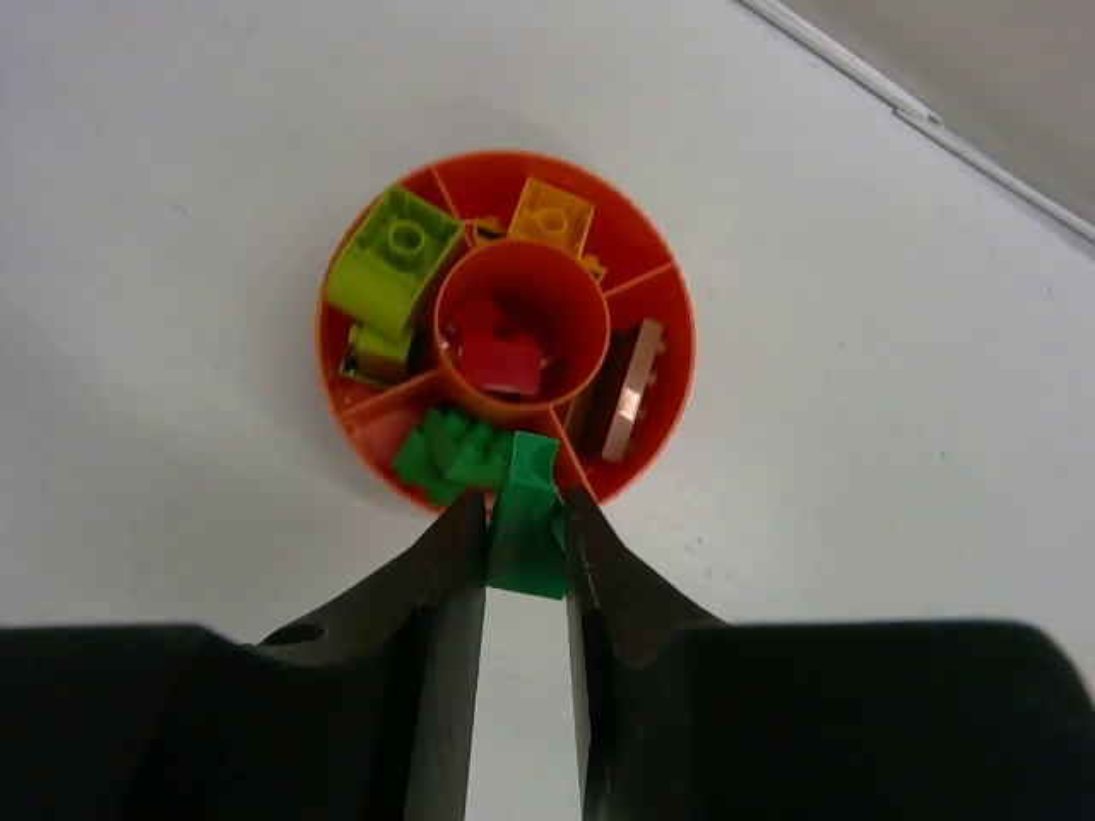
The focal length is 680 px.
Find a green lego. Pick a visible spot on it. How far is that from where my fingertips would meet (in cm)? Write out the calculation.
Where the fingertips would meet: pixel (527, 503), depth ≈ 14.9 cm
Green lego: pixel (385, 272), depth ≈ 24.2 cm
Forward = object depth - fingertip depth = 24.2 - 14.9 = 9.3 cm
Right of the fingertips ≈ -5.4 cm
Down from the fingertips ≈ -7.0 cm
Total distance = sqrt(forward^2 + right^2 + down^2) = sqrt(9.3^2 + (-5.4)^2 + (-7.0)^2) = 12.8 cm
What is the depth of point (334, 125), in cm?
34.8
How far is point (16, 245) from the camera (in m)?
0.314
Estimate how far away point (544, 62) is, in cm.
37.4
